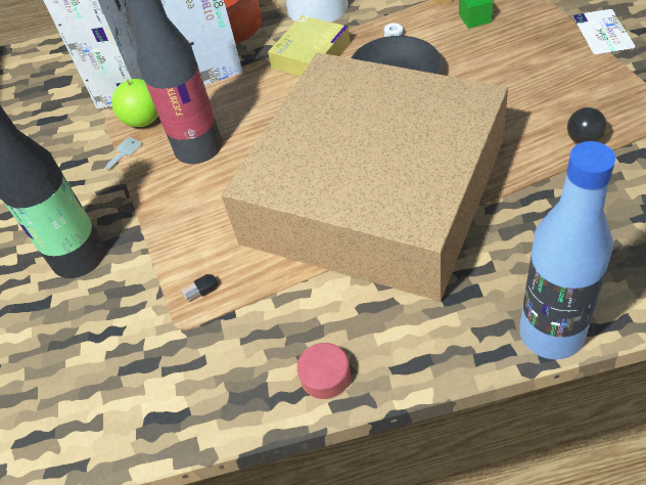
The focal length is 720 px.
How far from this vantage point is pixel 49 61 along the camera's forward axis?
1.027 metres

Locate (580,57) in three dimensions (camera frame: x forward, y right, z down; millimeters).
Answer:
(890, 325, -233)

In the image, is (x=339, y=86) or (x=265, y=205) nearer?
(x=265, y=205)

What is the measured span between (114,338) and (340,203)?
263mm

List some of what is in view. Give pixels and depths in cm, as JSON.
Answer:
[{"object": "key", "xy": [124, 150], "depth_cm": 88.4}, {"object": "cylinder", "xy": [324, 370], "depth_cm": 64.5}]

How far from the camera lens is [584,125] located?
0.767 metres

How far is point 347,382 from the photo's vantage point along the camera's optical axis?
65.0 cm

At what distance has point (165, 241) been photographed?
789mm

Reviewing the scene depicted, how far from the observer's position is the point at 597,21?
929 millimetres

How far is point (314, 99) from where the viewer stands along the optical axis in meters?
0.781

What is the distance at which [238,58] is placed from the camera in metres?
0.937

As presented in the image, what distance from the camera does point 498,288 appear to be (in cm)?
70.0

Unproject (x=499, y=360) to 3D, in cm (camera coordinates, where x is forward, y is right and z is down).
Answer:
(65.2, 16.2, 10.8)

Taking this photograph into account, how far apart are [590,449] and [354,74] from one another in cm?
85.7

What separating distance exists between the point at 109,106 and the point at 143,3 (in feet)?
0.884

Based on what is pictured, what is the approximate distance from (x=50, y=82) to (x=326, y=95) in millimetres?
438
